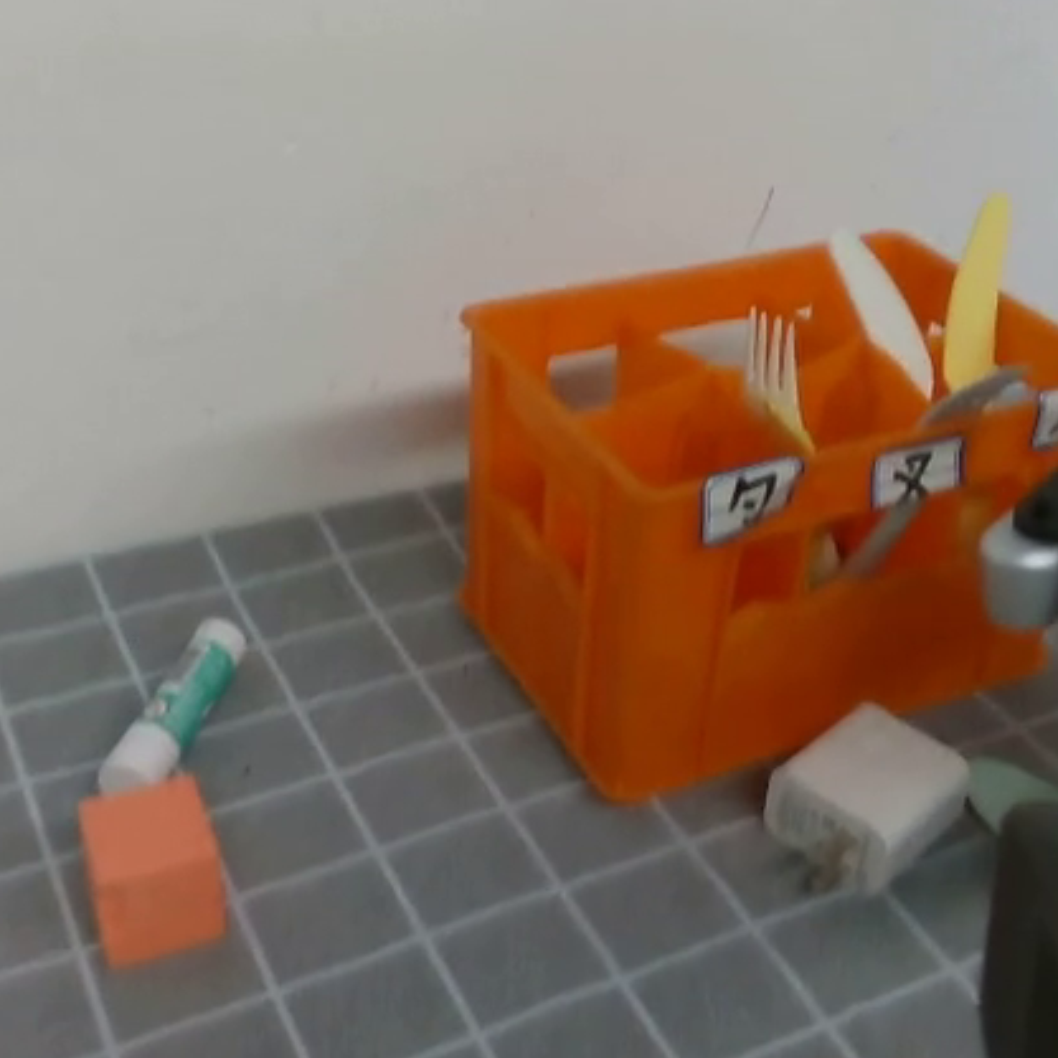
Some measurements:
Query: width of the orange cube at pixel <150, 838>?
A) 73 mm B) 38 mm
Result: B
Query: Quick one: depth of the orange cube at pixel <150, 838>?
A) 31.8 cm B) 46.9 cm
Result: B
